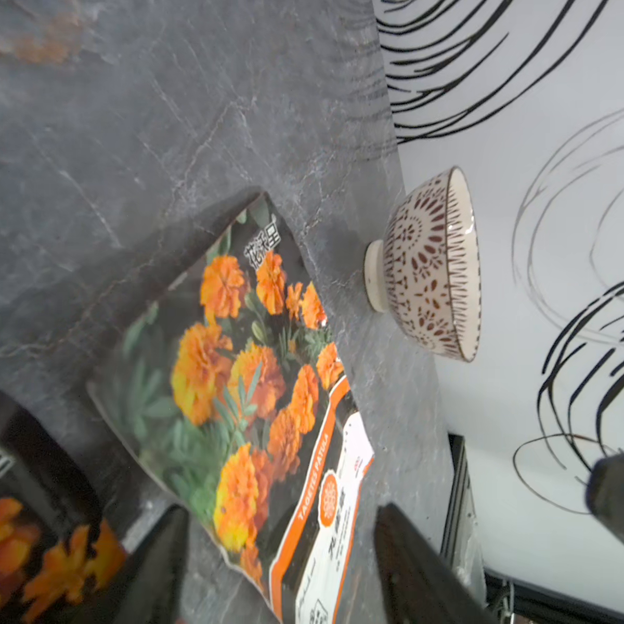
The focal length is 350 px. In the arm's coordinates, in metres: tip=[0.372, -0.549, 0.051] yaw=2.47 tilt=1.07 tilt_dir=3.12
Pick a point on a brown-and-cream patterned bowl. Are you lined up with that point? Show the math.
Brown-and-cream patterned bowl: at (427, 264)
Where the gripper would land if lowered vertically: (210, 490)
Offset right in the image ≈ 0.113 m
Offset up in the image ≈ 0.082 m
Image right, in the arm's axes = (cos(yaw), sin(yaw)) = (cos(2.47), sin(2.47)) = (-0.783, 0.622)
Image up, in the arm's axes = (-sin(yaw), cos(yaw)) = (-0.622, -0.783)
Move = offset right × image right + offset up × image up = 0.113 × (-0.783, 0.622) + 0.082 × (-0.622, -0.783) = (-0.139, 0.006) m
New position = tip + move = (0.372, -0.549) + (-0.139, 0.006) = (0.233, -0.543) m
Distance to move = √((-0.139)² + 0.006²) = 0.139 m
Lined up (within 0.02 m)? 0.139 ≥ 0.02, so no
